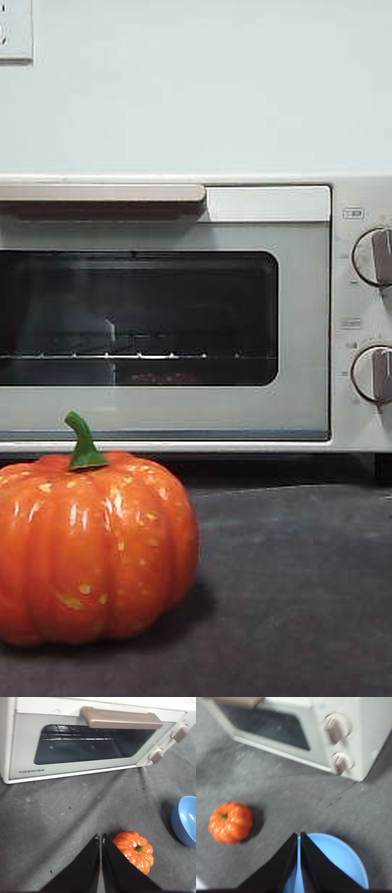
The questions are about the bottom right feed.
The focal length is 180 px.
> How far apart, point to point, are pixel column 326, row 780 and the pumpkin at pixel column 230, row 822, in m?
Around 0.207 m, point to point.
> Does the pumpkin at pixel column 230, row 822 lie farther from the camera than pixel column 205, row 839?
no
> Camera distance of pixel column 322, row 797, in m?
The depth is 0.367 m.
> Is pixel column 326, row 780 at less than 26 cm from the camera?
no
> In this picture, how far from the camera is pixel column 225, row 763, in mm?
Maybe 503 mm.
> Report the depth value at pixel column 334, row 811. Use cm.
Approximately 34.6 cm.
